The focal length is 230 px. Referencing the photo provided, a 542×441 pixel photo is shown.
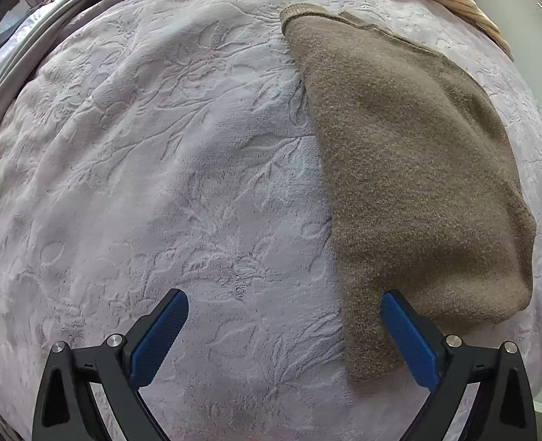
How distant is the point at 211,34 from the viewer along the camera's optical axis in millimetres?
326

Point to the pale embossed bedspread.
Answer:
(149, 192)

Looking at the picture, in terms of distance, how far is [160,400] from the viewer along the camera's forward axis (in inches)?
9.25

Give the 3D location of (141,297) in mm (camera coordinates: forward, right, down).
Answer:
(266, -174, 102)

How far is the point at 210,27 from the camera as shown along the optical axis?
1.075ft

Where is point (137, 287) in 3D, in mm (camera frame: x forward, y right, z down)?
(268, -180, 89)

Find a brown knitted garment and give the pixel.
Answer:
[407, 177]

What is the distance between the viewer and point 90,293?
25.7 centimetres

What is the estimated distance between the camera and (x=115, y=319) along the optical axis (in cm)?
25.5

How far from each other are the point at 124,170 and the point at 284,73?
0.288 meters

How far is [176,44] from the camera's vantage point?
319mm

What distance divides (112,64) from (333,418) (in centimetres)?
73.4

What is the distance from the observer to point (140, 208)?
285mm

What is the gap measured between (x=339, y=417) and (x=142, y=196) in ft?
1.374

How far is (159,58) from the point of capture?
31.6 cm
